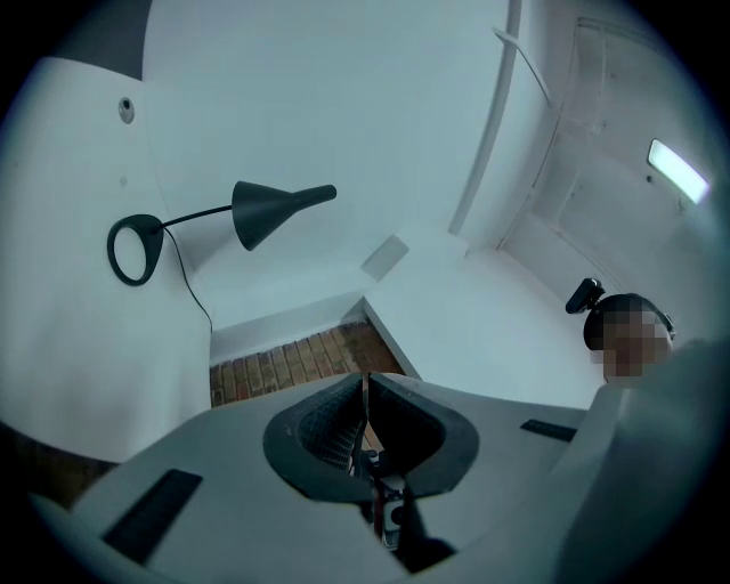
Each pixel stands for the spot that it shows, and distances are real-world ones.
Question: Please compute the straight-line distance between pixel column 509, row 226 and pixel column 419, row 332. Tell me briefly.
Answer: I'd say 142cm.

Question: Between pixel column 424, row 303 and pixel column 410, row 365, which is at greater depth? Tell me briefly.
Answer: That's pixel column 424, row 303.

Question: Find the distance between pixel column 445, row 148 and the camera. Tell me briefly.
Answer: Somewhere near 56cm.

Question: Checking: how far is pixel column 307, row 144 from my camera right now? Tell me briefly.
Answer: 38cm.

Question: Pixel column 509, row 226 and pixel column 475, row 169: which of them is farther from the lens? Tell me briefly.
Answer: Pixel column 509, row 226.

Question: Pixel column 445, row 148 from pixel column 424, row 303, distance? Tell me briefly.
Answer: Roughly 69cm.

